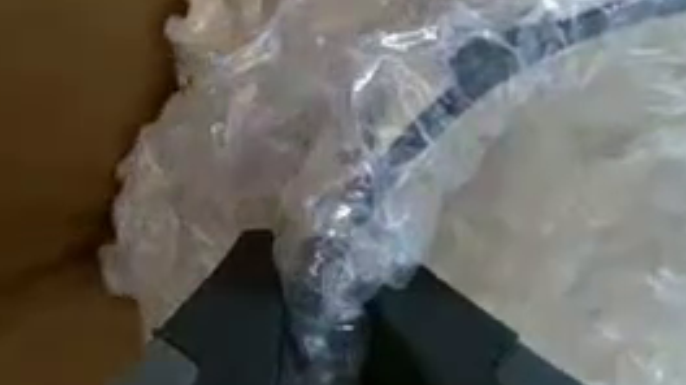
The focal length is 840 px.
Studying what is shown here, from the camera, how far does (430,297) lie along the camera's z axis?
86 mm

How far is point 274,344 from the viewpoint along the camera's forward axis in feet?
0.24

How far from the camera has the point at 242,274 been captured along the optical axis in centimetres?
8.9

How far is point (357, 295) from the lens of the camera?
88mm

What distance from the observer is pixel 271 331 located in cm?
7.6

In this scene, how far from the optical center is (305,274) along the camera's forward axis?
8.2 cm

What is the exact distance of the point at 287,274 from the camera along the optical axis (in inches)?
3.56

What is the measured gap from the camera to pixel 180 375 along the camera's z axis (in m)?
0.07

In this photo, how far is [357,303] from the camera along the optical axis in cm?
8.9
